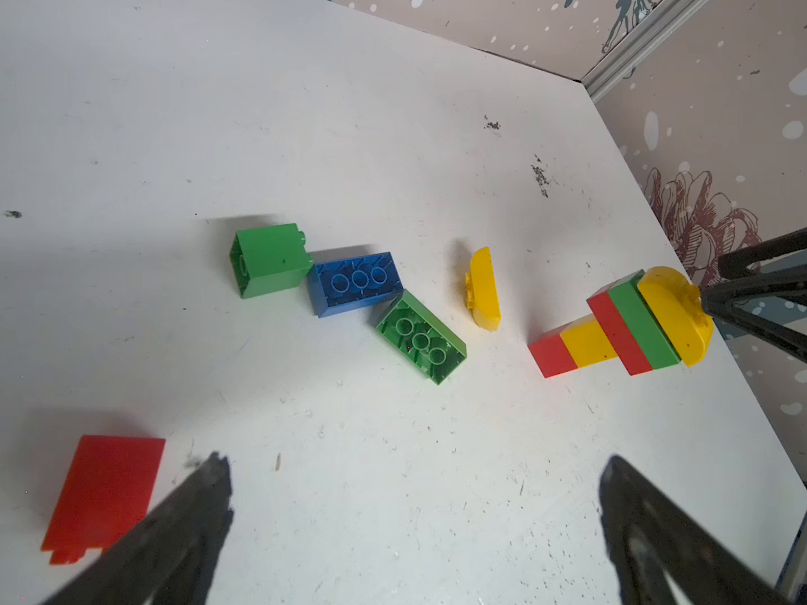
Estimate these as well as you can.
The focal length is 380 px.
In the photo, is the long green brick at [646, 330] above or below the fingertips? above
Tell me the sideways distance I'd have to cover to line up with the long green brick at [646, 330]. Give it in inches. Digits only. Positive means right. +6.8
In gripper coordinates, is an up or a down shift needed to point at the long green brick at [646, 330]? down
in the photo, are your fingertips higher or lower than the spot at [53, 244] lower
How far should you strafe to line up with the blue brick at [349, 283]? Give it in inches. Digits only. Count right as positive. -1.8
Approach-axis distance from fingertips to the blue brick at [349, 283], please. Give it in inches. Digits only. 6.9
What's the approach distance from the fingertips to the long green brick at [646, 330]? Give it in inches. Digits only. 6.5
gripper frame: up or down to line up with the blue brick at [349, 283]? down
